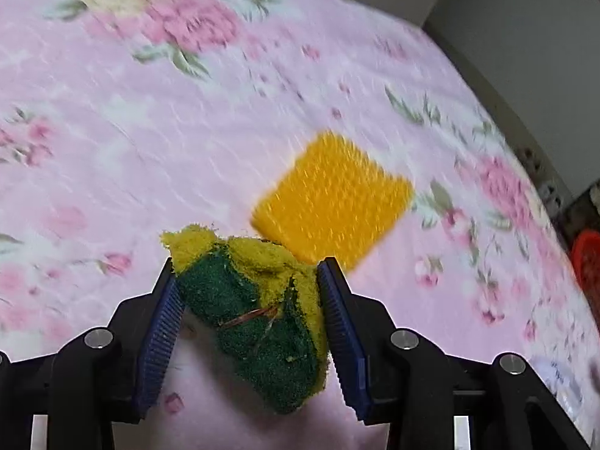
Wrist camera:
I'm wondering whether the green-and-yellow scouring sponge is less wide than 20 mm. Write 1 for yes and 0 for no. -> 0
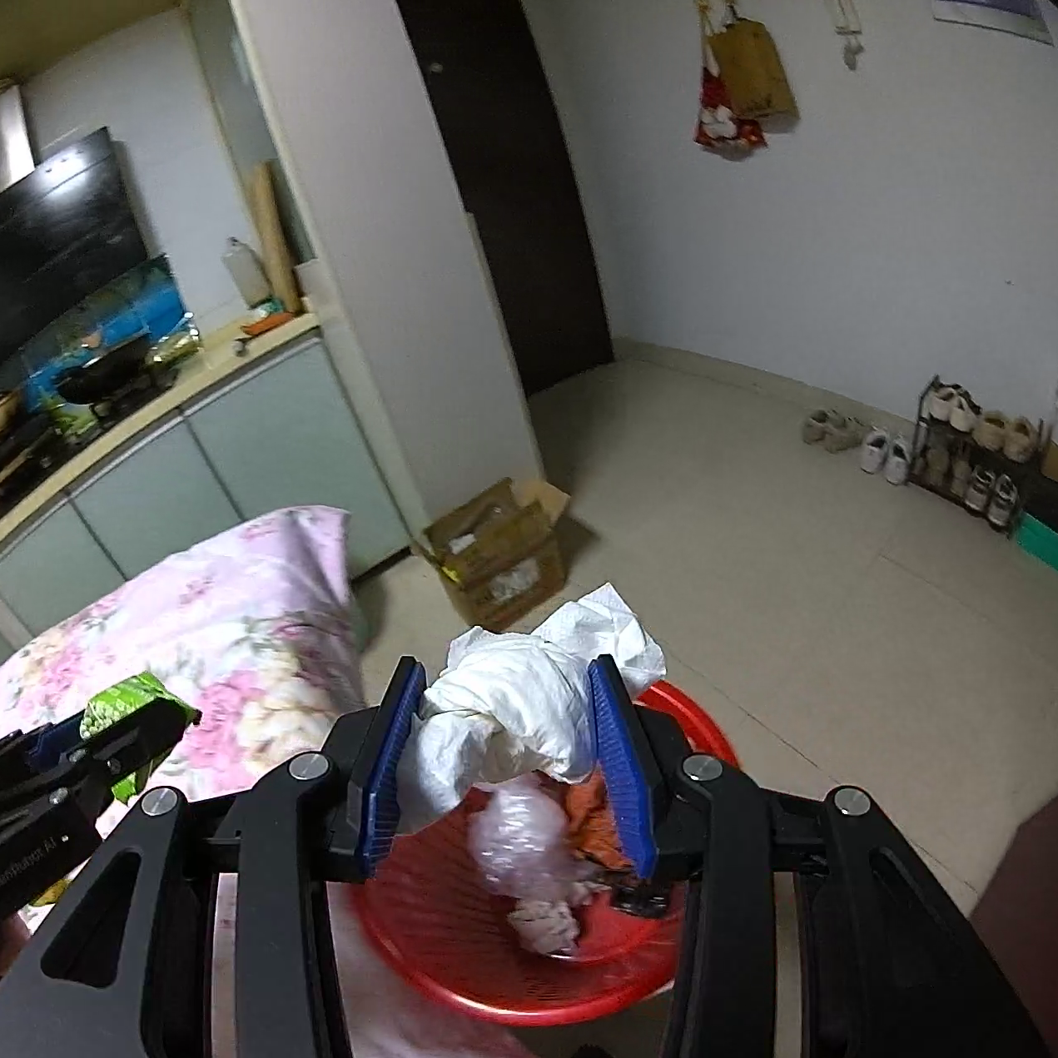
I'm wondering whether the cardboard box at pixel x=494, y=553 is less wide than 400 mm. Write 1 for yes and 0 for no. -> 1
